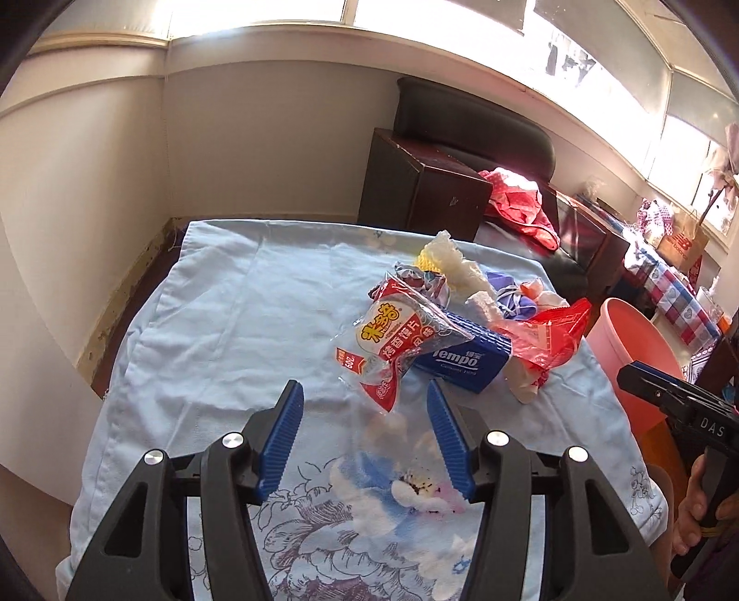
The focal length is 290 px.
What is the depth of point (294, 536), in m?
0.122
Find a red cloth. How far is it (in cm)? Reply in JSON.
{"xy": [514, 197], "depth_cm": 85.8}
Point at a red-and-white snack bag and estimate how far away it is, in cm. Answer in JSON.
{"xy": [401, 326], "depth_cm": 17.3}
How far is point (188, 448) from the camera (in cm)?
14.4
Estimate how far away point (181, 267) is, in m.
0.250
